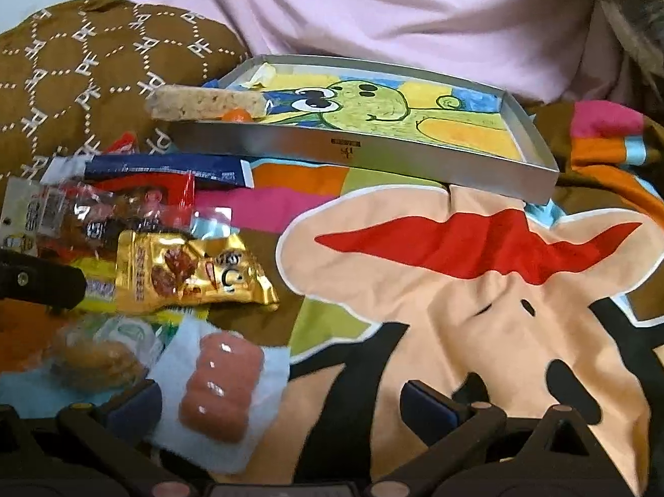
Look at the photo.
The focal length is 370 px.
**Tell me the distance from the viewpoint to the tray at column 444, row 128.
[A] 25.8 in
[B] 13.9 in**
[B] 13.9 in

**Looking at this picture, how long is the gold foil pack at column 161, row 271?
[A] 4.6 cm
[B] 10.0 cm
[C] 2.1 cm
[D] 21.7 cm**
[B] 10.0 cm

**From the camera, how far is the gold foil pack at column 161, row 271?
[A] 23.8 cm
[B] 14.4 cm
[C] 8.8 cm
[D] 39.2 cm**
[A] 23.8 cm

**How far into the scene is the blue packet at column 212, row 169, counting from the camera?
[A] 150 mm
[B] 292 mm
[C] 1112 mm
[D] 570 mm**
[B] 292 mm

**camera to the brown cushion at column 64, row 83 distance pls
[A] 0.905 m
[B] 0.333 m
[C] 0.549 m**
[B] 0.333 m

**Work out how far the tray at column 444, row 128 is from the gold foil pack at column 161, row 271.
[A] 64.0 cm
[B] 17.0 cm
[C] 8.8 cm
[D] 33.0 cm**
[D] 33.0 cm

